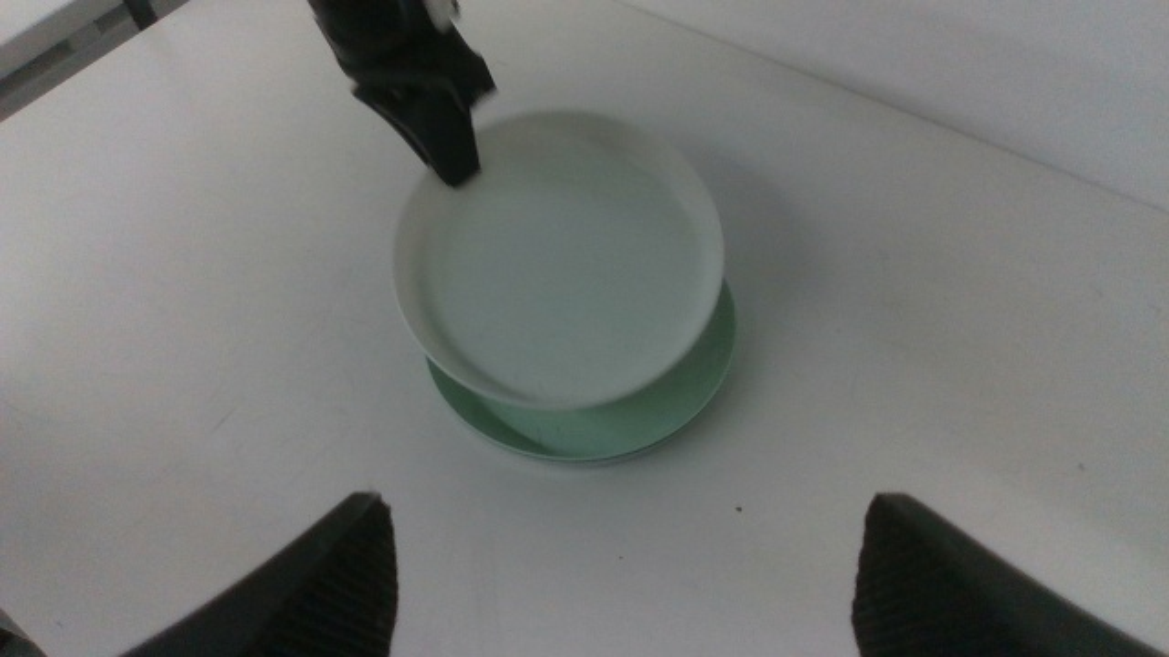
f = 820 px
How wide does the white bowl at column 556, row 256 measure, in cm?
Best guess: 18.7 cm.
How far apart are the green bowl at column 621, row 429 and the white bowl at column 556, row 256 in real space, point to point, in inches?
Just about 4.3 in.
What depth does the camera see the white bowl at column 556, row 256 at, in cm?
The depth is 48.5 cm.
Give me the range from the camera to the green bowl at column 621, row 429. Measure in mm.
464 mm, roughly.
